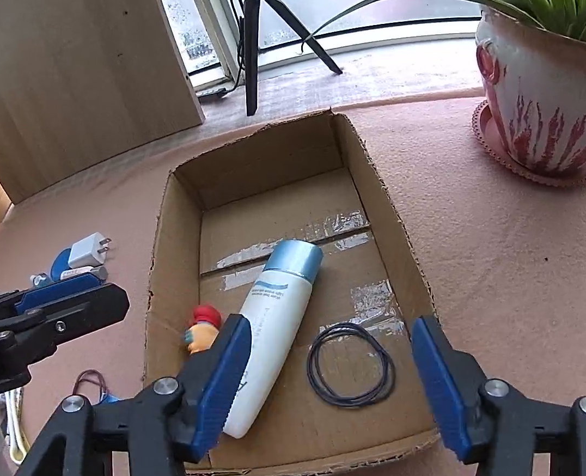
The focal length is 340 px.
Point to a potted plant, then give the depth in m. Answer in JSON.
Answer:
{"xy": [557, 102], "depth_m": 0.163}

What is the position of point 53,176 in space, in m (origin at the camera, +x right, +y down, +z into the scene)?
(-0.478, -0.116, 0.530)

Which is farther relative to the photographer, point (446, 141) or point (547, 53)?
point (446, 141)

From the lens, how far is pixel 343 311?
0.755 feet

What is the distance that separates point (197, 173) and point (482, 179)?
263 millimetres

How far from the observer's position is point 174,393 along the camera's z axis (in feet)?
0.237

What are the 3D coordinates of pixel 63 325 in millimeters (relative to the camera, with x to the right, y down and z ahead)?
(-103, 38, 119)

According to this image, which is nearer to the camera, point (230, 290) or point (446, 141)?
point (230, 290)

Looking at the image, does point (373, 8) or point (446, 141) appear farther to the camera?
point (373, 8)

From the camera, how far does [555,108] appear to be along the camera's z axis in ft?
0.552

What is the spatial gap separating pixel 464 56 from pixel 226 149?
0.387 meters

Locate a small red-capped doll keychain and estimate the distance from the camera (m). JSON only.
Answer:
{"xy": [202, 330], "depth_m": 0.228}

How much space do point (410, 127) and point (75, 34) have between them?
1.620ft

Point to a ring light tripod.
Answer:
[255, 36]

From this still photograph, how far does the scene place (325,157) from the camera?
0.998 feet

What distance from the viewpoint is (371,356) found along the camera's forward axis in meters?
0.204

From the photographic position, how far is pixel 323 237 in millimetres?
271

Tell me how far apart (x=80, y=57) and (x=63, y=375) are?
43.3cm

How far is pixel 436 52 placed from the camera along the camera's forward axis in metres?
0.427

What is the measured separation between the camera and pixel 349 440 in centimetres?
17.6

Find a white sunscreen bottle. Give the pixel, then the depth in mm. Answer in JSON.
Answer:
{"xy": [280, 309], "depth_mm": 212}

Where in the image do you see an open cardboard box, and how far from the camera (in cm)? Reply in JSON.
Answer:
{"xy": [394, 216], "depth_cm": 19.5}
